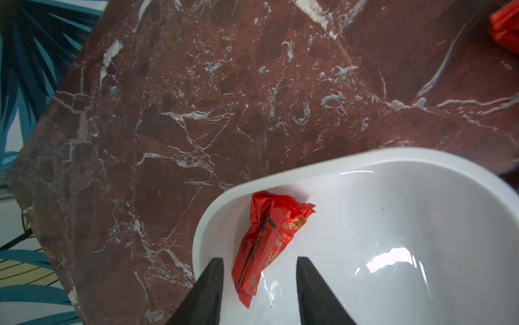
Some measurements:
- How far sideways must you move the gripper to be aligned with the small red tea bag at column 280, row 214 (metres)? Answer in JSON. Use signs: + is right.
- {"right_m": 0.015}
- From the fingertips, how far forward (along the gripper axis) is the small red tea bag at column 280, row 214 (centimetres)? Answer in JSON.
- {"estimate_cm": 3.8}
